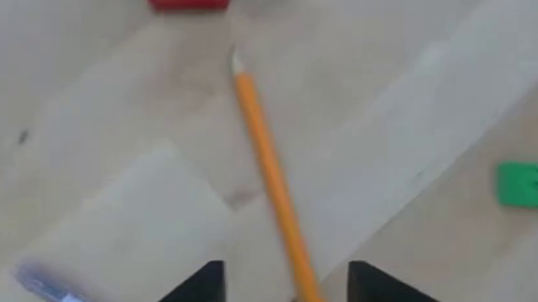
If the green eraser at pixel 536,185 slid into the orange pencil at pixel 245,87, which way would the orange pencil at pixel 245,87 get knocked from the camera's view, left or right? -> Left.
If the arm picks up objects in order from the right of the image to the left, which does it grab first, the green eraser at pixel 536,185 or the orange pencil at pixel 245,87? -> The green eraser.
